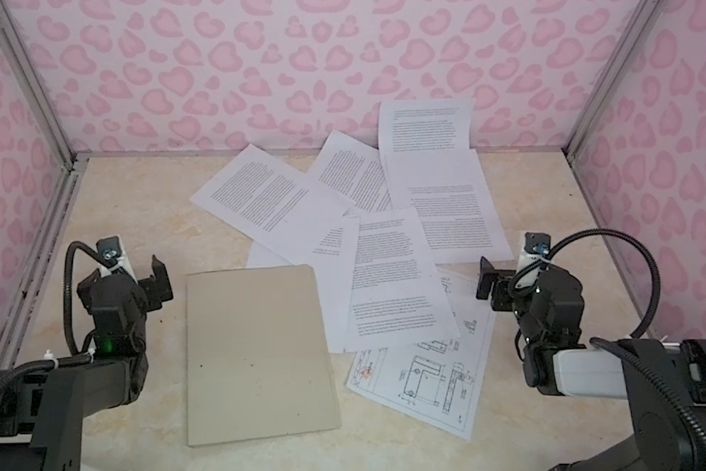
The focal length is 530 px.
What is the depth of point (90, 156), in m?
1.25
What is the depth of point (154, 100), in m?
1.15
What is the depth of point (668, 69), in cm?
95.6
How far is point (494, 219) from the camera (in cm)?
111.2
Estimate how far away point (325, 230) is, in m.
1.09
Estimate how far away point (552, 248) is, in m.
0.79
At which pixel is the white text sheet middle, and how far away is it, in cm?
(342, 153), 123.4 cm
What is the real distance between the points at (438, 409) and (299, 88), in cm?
67.6
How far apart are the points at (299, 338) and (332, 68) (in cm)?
54.4
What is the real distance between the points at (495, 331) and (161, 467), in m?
0.60
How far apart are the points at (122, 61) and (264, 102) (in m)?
0.30
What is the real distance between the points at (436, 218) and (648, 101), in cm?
45.3
